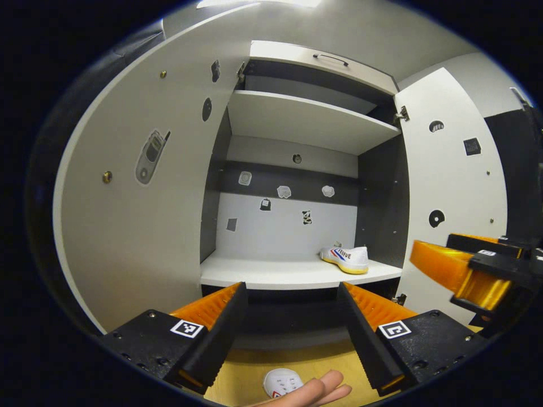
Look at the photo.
In camera coordinates, the point at (439, 141) has a depth of 24 centimeters.
Measured point to point, the point at (439, 141) and the point at (203, 128) are 46 centimeters apart.
Relative to the camera, the point at (220, 106) sits at a depth of 26 centimeters.
The scene depth at the point at (243, 168) is 56 centimeters.
